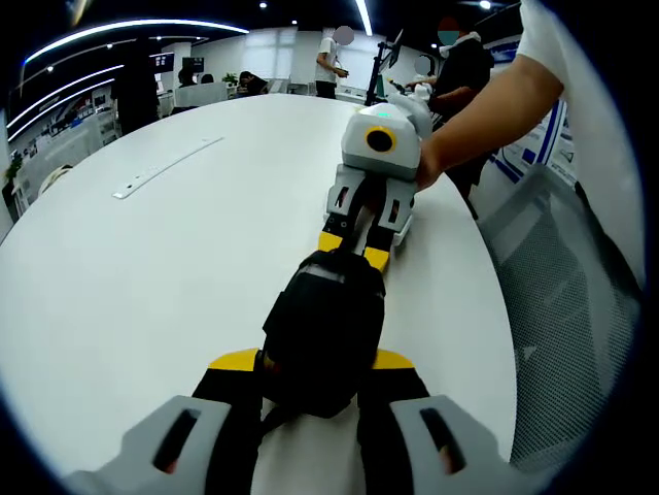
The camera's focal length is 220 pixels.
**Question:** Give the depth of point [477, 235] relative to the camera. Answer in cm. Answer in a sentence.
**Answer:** The camera sees point [477, 235] at a depth of 29.7 cm.

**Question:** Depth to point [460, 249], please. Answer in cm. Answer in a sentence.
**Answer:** The estimated depth of point [460, 249] from the camera is 26.0 cm.

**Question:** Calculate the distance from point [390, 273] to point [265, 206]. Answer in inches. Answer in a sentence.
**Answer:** The straight-line distance between point [390, 273] and point [265, 206] is 6.5 in.

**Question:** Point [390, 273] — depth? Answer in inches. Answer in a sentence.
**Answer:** In this image, the depth of point [390, 273] is roughly 8.2 in.

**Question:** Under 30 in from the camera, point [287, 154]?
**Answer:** yes

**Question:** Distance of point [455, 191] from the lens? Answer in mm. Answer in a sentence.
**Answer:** Point [455, 191] appears at a camera distance of 420 mm.

